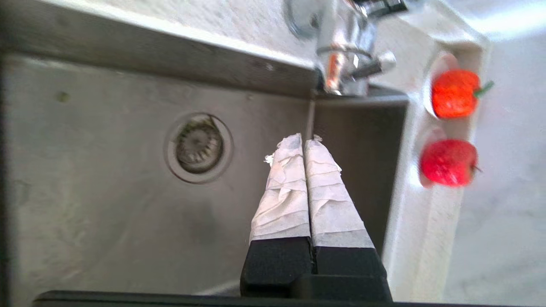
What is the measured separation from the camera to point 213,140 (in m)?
0.448

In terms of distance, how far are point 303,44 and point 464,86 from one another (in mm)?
282

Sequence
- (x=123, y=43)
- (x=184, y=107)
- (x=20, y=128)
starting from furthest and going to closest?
(x=184, y=107) > (x=20, y=128) > (x=123, y=43)

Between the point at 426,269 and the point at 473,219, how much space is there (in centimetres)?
13.0

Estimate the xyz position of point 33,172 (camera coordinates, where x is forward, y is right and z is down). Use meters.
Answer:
(0.320, -0.279, 0.017)

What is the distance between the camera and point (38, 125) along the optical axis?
0.317m

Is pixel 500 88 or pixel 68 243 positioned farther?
pixel 500 88

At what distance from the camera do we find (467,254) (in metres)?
0.489

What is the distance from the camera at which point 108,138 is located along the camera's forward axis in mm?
361

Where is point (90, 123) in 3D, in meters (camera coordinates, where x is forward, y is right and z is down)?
(0.346, -0.230, -0.044)

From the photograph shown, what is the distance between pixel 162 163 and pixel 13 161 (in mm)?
161

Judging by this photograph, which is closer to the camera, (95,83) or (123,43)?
(123,43)

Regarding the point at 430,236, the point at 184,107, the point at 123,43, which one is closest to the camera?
the point at 123,43

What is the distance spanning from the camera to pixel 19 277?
32.4 cm

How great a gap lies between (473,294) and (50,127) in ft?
2.279

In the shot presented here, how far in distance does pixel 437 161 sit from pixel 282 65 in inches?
11.83

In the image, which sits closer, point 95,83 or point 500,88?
point 95,83

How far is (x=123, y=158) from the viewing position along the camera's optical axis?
0.374 meters

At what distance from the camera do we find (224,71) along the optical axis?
348 millimetres

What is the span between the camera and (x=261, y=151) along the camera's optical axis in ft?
1.674

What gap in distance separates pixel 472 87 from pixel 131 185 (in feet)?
1.672

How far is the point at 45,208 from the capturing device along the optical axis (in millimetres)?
330

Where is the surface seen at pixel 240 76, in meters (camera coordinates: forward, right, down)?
(0.374, -0.044, -0.109)
